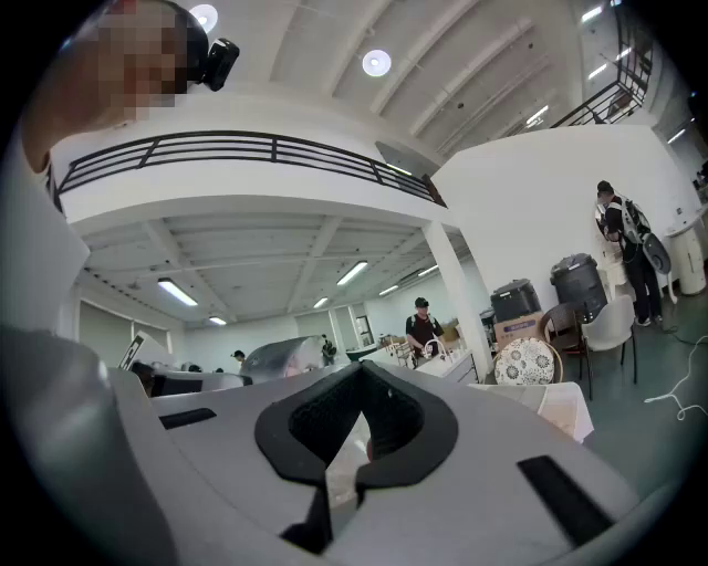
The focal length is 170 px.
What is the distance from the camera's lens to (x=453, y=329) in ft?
16.380

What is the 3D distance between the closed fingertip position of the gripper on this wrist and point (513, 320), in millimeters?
2273

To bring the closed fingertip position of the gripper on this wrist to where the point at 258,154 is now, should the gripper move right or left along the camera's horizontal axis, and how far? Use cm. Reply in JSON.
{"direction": "left", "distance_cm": 112.4}

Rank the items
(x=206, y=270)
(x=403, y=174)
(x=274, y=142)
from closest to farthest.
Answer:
1. (x=274, y=142)
2. (x=206, y=270)
3. (x=403, y=174)

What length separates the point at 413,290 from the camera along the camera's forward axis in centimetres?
576.2

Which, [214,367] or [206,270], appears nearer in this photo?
[206,270]

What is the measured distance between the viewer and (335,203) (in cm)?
148.5

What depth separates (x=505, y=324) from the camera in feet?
5.133

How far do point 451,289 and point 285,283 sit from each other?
323.6 centimetres

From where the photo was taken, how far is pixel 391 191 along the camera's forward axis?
2006 mm

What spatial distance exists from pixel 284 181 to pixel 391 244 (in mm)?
2449

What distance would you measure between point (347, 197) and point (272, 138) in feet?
4.391

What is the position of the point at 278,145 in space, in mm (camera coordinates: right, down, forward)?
(-987, -1656, 1572)

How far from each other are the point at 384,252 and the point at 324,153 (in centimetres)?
224.4

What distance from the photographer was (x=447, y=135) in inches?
167.31

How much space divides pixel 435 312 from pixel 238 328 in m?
6.623

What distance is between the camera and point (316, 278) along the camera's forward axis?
149.24 inches

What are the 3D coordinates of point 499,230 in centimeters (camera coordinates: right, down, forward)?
(223.4, -82.7, 216.3)

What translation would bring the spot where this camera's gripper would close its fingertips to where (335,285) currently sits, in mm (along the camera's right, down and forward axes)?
(-675, 54, 4591)

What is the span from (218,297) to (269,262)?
6.333 ft

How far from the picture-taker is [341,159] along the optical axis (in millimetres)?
2072

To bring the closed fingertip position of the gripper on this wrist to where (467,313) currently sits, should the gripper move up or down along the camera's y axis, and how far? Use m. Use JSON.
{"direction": "down", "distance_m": 0.364}

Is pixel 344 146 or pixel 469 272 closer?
pixel 344 146

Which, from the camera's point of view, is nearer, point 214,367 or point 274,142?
point 274,142

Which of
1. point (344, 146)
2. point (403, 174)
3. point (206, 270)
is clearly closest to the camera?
point (206, 270)

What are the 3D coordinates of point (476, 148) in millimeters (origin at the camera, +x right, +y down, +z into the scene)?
(2123, -2439, 2196)

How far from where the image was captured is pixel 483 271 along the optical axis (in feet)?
8.110
